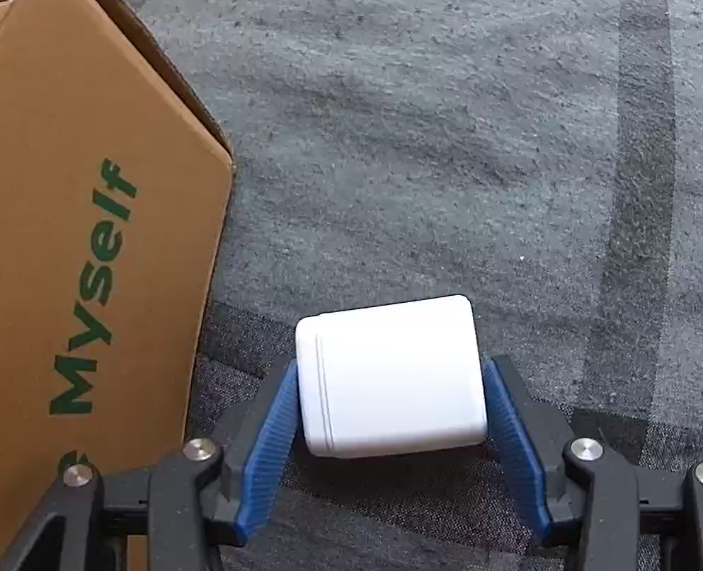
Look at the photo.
Operator: Give me the range from the camera to the surface at (300, 536).
A. 0.19 m
B. 0.13 m
Robot: B
Operator: What distance is the surface at (287, 163) from the camera at?
A. 0.08 m
B. 0.16 m
Robot: B
Operator: what depth is the surface at (208, 117) at
A. 0.08 m
B. 0.14 m
Robot: B
Operator: For the surface at (484, 498) and the surface at (225, 435), whose distance to the camera is larger?
A. the surface at (484, 498)
B. the surface at (225, 435)
Robot: A
Operator: Where along the depth axis is the surface at (631, 375), counting from the camera?
A. 0.07 m
B. 0.12 m
C. 0.21 m
Robot: B
Operator: For this image, determine the depth of the surface at (457, 376).
A. 0.11 m
B. 0.05 m
C. 0.02 m
D. 0.23 m
Robot: A
